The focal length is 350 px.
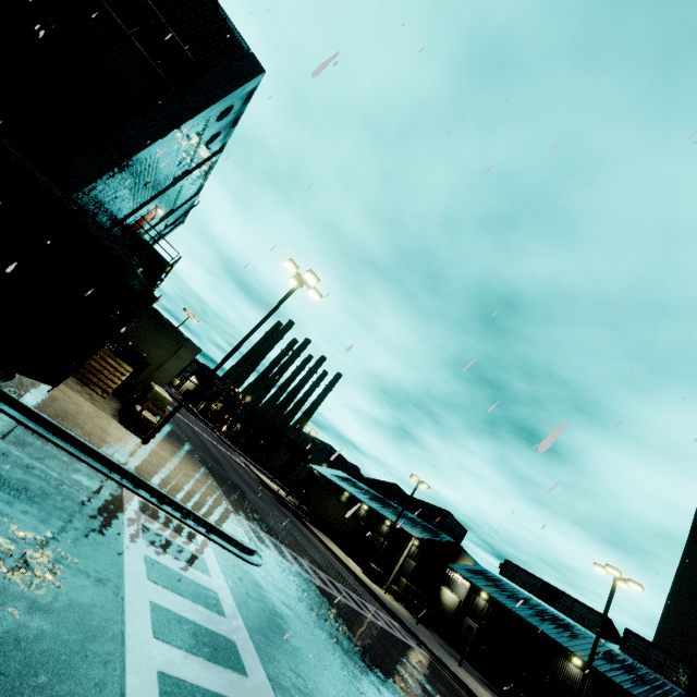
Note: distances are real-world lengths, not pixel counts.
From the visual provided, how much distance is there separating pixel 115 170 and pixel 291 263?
734cm

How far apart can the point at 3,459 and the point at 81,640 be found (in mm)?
3975

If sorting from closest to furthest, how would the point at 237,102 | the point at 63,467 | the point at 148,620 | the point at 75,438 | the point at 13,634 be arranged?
the point at 13,634, the point at 148,620, the point at 63,467, the point at 75,438, the point at 237,102

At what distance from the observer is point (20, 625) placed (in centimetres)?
360

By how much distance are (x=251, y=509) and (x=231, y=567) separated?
11.6 m

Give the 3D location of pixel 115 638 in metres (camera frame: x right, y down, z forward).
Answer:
(-2.91, 3.64, 4.37)

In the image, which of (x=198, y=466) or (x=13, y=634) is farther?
(x=198, y=466)

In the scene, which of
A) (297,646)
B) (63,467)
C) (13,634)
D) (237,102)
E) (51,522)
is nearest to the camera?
(13,634)

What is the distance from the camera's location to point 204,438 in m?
40.3

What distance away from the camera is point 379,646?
13.6m

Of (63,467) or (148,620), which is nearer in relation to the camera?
(148,620)

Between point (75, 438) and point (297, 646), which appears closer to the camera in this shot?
point (297, 646)

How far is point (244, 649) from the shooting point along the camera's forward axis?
248 inches

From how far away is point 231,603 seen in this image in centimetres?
756

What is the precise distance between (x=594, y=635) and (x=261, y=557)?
122 feet

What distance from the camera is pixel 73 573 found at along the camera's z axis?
15.9 feet

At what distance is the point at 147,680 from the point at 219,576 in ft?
15.0

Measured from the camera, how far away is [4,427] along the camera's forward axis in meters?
7.22

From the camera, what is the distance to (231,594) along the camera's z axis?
800 centimetres

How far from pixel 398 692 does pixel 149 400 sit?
13.8m

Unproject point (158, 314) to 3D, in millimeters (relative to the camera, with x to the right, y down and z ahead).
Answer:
(-11358, -2050, 20828)

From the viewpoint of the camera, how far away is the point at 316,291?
17.1 meters

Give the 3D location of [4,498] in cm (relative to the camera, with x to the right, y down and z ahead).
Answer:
(-515, 224, 522)
